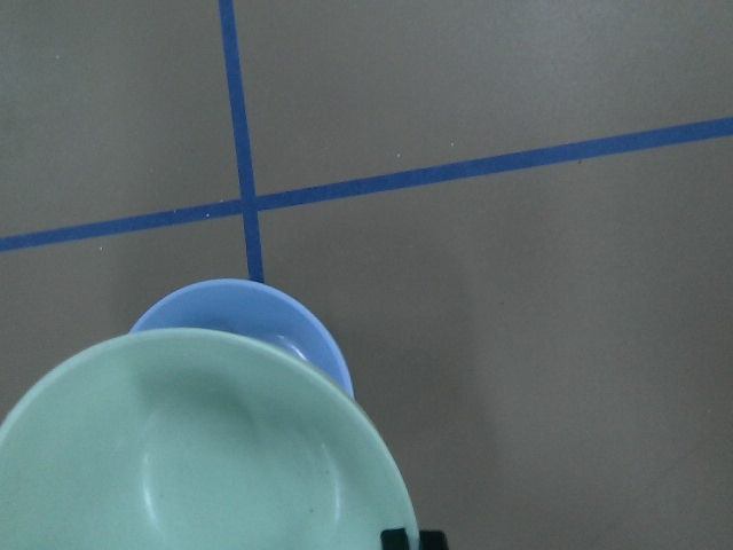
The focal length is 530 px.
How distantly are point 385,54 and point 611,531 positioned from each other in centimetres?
30.5

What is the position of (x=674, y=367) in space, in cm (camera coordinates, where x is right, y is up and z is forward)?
(16.9, -5.2, 29.0)

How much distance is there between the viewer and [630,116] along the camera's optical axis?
30.2cm

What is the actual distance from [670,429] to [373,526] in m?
0.193

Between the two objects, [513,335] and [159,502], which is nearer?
[159,502]

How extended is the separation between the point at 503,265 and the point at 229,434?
181mm

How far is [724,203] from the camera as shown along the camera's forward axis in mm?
291

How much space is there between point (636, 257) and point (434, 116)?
14.2cm

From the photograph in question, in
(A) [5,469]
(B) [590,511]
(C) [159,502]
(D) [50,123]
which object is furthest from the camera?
(D) [50,123]

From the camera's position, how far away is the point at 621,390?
293mm

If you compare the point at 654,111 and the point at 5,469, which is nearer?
the point at 5,469

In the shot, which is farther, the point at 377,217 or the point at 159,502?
the point at 377,217

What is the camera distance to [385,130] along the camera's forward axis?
0.323 m

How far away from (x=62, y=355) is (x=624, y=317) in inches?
13.72

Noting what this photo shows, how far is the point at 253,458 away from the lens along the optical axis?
0.665 ft

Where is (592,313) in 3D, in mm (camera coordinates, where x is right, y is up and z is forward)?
(127, -23, 298)

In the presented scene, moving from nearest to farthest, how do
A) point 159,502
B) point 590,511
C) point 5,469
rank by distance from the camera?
1. point 5,469
2. point 159,502
3. point 590,511

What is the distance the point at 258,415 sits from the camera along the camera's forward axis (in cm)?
19.8

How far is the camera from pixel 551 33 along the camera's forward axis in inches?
12.29

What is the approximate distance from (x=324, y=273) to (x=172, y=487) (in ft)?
0.500

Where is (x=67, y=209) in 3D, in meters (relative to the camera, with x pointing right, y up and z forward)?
(-0.200, 0.043, 0.352)

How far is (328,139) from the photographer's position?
12.92 inches

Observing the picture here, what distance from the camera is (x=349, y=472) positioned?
191 mm
